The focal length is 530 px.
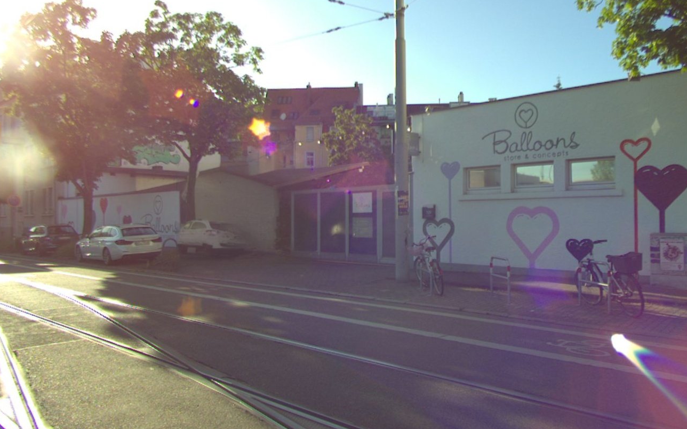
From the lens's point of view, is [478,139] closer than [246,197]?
Yes

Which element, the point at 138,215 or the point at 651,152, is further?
the point at 138,215

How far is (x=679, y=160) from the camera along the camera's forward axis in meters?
9.93

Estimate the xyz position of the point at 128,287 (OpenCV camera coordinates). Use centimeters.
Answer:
(-509, 169, 1318)

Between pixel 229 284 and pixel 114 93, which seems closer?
pixel 229 284

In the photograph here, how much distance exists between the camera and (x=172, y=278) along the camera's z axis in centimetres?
1617

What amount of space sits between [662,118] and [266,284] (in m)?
9.76

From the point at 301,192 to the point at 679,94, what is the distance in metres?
11.9

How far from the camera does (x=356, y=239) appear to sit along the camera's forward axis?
16.6 metres

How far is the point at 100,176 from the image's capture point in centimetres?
2718

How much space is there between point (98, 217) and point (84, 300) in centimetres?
2140

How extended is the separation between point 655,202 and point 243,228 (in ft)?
47.2

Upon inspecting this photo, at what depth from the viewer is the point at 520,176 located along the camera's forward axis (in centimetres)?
1251

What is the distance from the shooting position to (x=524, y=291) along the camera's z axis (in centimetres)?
1044

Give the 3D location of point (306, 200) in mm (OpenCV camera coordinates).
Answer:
(-1209, -459, 18383)

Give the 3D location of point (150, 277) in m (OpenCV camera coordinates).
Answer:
(-5.59, 1.80, 16.09)

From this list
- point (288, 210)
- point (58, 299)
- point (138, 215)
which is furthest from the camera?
point (138, 215)

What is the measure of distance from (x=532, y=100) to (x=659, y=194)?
3.51 m

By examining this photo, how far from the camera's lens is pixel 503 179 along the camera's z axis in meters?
12.7

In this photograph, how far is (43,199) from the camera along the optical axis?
37662 mm

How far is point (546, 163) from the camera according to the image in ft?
39.4

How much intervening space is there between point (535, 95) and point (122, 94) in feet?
39.8

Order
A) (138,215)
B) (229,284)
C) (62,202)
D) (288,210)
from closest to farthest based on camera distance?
(229,284)
(288,210)
(138,215)
(62,202)
